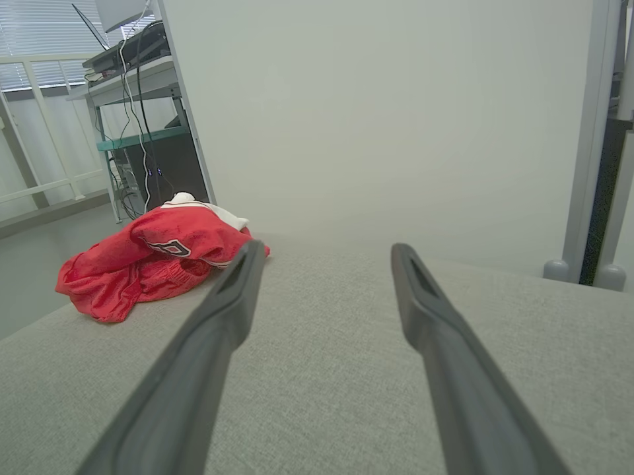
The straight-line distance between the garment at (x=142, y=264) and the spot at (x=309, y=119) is 51.0 centimetres.
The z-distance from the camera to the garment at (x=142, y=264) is 42.7 centimetres.
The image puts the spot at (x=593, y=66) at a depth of 44.0 centimetres.
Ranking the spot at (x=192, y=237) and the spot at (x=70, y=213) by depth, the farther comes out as the spot at (x=70, y=213).
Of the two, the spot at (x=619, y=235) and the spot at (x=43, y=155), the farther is the spot at (x=43, y=155).
